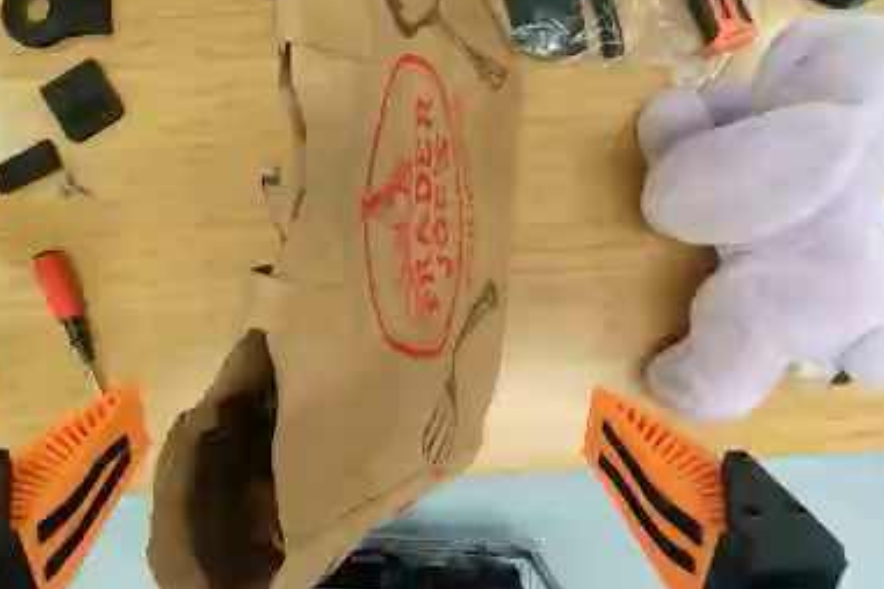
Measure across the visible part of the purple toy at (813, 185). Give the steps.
Physical span ~ 25.3 cm
Opposite edges: (809, 17), (819, 370)
Apparent span = sqrt((819 - 809)**2 + (370 - 17)**2) = 353 px
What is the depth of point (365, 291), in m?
0.271
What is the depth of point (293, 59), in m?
0.217
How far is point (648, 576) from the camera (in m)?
1.138
